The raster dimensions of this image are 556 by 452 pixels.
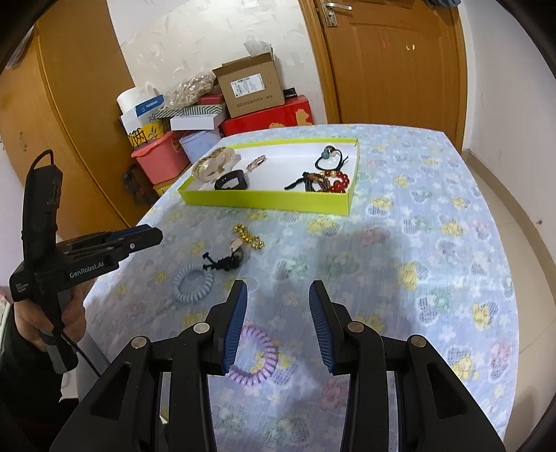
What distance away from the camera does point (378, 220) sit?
0.223m

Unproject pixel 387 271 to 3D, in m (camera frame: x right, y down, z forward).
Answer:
(0.104, 0.035, 0.179)

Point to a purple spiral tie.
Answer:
(255, 355)

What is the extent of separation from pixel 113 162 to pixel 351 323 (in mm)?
1044

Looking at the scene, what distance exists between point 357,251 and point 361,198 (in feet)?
0.281

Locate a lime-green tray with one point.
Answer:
(268, 202)

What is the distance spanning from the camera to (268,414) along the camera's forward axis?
12.0 cm

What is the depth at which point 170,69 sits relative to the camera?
0.747 metres

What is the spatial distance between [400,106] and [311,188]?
3.265ft

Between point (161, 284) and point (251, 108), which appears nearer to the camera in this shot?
point (161, 284)

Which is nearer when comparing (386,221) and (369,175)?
(386,221)

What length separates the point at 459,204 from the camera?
202 mm

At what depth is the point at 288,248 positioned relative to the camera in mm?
230

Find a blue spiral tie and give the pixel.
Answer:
[193, 283]

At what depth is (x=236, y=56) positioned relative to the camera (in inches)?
28.88

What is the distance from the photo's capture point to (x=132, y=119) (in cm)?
70.0

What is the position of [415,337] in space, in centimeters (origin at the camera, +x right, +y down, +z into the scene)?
(5.5, 4.1, 6.5)

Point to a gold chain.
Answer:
[248, 238]

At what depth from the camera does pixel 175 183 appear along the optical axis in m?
0.438

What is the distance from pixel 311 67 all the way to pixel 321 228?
37.09 inches

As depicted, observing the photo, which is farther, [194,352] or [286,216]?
[286,216]
